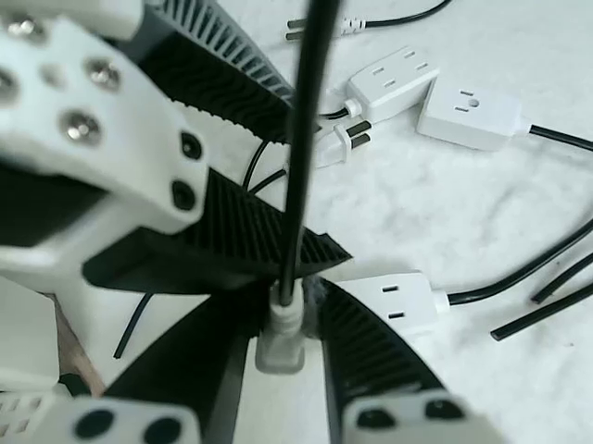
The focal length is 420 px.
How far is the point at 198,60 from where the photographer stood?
4.12 inches

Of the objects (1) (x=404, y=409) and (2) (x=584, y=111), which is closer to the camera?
(1) (x=404, y=409)

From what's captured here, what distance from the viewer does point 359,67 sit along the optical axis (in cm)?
27.8

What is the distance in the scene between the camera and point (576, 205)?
22.0cm

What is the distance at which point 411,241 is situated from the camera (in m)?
0.22

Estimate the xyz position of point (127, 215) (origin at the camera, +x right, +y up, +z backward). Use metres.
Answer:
(-0.025, 0.000, -0.065)

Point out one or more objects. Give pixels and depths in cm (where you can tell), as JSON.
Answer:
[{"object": "black cord", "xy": [279, 338]}, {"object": "white rectangular socket block", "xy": [400, 301], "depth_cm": 20.1}]

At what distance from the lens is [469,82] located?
27.0 cm

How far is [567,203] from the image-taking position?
22.1cm

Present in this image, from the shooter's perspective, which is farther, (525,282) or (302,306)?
(525,282)

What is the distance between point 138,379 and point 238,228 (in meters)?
0.04

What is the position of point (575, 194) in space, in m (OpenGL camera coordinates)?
(0.150, 0.011, -0.223)

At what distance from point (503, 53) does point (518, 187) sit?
0.353 ft

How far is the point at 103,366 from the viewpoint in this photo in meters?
0.20

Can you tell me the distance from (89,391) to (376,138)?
0.20m

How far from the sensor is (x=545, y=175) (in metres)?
0.23

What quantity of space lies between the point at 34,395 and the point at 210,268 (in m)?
0.14

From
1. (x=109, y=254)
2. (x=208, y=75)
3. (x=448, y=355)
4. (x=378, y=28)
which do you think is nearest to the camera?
(x=109, y=254)
